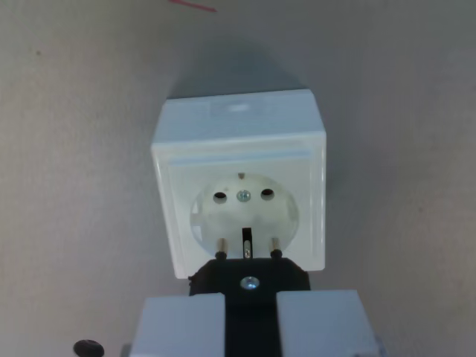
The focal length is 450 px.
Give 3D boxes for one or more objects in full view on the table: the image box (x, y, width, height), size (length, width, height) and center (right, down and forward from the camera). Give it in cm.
white power socket: [152, 89, 174, 189], [5.9, 5.8, 5.2], [0.2, 0.0, 18.4] cm

